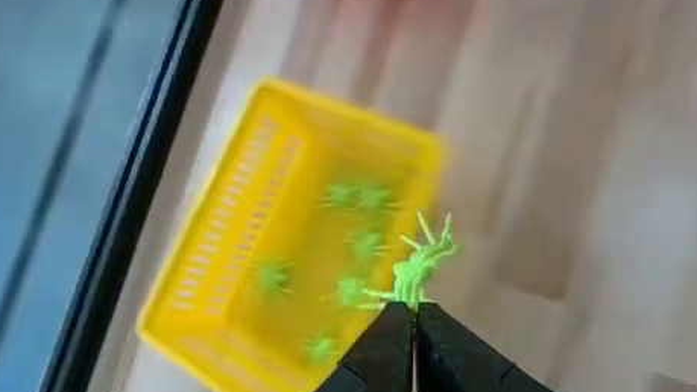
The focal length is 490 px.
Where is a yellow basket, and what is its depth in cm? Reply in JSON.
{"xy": [325, 178], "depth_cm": 29.7}
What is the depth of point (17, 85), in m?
1.681
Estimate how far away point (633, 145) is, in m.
0.242
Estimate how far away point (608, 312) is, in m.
0.233
